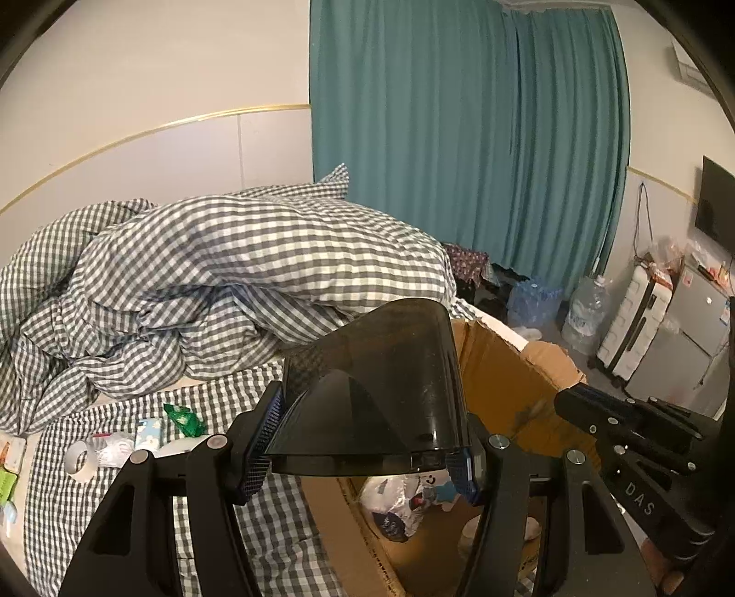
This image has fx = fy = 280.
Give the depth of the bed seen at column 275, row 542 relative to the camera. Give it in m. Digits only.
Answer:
0.253
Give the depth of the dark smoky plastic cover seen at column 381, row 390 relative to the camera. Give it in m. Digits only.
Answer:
0.069
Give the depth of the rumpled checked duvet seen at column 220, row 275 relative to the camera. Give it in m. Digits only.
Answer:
0.398
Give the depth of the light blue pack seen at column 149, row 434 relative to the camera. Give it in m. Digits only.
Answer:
0.352
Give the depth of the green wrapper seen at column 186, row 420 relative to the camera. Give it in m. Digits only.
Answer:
0.373
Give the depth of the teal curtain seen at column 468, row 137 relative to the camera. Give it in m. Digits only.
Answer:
1.529
